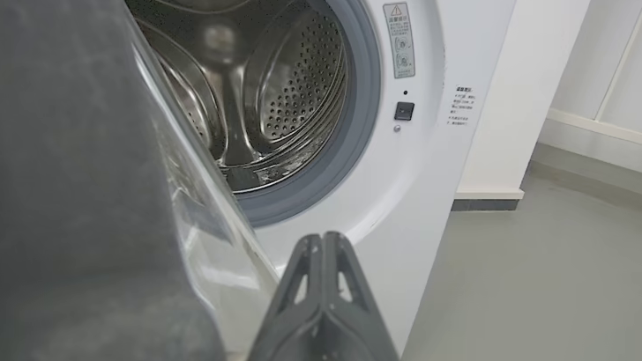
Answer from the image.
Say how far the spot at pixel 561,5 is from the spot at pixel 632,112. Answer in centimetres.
82.0 centimetres

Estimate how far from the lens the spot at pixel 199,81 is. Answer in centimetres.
84.3 centimetres

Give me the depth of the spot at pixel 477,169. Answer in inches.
51.7 inches

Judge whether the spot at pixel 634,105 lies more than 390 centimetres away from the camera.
no

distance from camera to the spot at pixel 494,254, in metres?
1.169 metres

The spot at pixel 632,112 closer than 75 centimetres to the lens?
no

